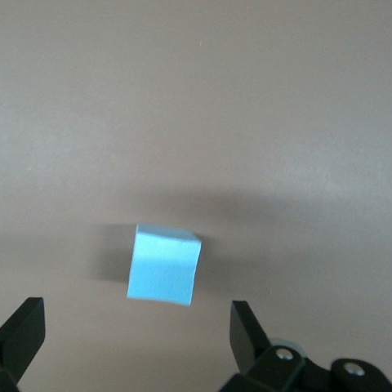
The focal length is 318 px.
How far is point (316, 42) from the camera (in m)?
0.335
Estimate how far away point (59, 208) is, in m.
0.331
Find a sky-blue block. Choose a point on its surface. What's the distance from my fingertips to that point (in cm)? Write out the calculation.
Where the fingertips would meet: pixel (138, 319), depth ≈ 16.4 cm
Sky-blue block: pixel (164, 264), depth ≈ 28.1 cm
Forward = object depth - fingertip depth = 28.1 - 16.4 = 11.7 cm
Right of the fingertips ≈ 1.6 cm
Down from the fingertips ≈ -0.5 cm
Total distance = √(forward² + right² + down²) = √(11.7² + 1.6² + (-0.5)²) = 11.8 cm
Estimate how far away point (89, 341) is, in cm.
34.0
